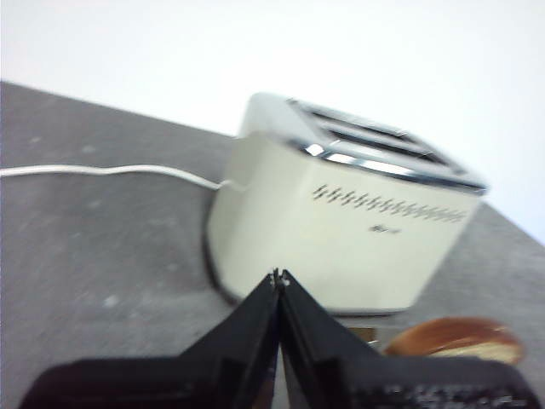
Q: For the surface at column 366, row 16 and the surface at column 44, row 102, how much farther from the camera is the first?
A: The gap is 102mm.
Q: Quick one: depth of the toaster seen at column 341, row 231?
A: 332mm or so.
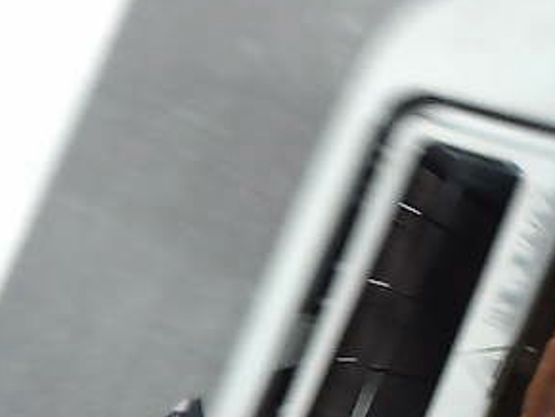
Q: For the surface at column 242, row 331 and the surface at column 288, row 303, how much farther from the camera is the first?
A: The gap is 234mm.
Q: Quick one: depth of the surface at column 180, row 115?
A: 581mm or so.
